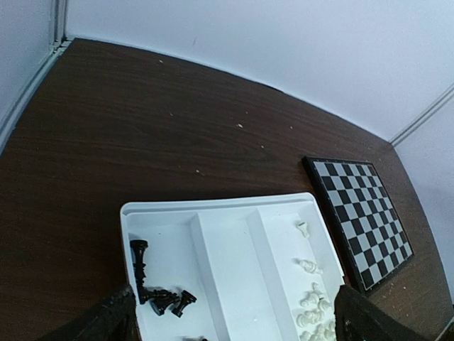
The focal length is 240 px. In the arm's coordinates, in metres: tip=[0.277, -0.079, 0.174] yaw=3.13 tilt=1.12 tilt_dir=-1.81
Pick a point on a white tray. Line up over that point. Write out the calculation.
White tray: pixel (229, 251)
Spot straight below the gripper: (167, 316)
Offset right in the image: about 0.067 m
Offset up in the image: about 0.085 m
Image right, in the arm's axes = (cos(yaw), sin(yaw)) = (cos(3.13), sin(3.13)) = (-1.000, 0.012)
Image up, in the arm's axes = (-sin(yaw), cos(yaw)) = (-0.012, -1.000)
Move = offset right * image right + offset up * image up = 0.067 * (-1.000, 0.012) + 0.085 * (-0.012, -1.000) = (-0.068, -0.084) m
Goal = tip + move = (0.277, -0.079) + (-0.068, -0.084) = (0.209, -0.163) m
Distance to move = sqrt((-0.068)^2 + (-0.084)^2) = 0.108 m
Lined up before moving (within 0.02 m)? 0.108 >= 0.02, so no
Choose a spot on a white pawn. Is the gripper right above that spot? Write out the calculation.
White pawn: pixel (301, 226)
Spot straight below the gripper: (167, 316)
Offset right in the image: about 0.181 m
Offset up in the image: about 0.138 m
Image right, in the arm's axes = (cos(yaw), sin(yaw)) = (cos(3.13), sin(3.13)) = (-1.000, 0.012)
Image up, in the arm's axes = (-sin(yaw), cos(yaw)) = (-0.012, -1.000)
Move = offset right * image right + offset up * image up = 0.181 * (-1.000, 0.012) + 0.138 * (-0.012, -1.000) = (-0.183, -0.136) m
Goal = tip + move = (0.277, -0.079) + (-0.183, -0.136) = (0.094, -0.215) m
Distance to move = sqrt((-0.183)^2 + (-0.136)^2) = 0.228 m
Lined up (within 0.02 m)? 0.228 >= 0.02, so no
